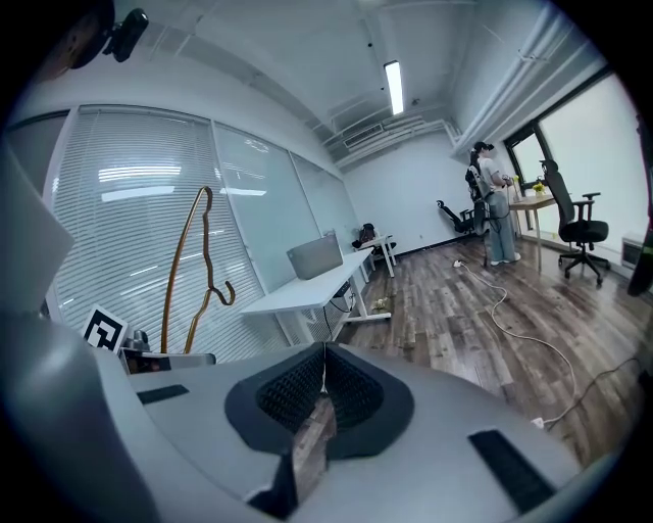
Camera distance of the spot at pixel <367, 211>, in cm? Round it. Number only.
384
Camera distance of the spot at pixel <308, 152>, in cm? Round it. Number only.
233
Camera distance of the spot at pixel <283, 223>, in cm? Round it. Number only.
142
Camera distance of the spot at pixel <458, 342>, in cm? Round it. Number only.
87
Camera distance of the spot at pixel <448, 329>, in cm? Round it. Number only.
105
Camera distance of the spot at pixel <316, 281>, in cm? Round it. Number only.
92
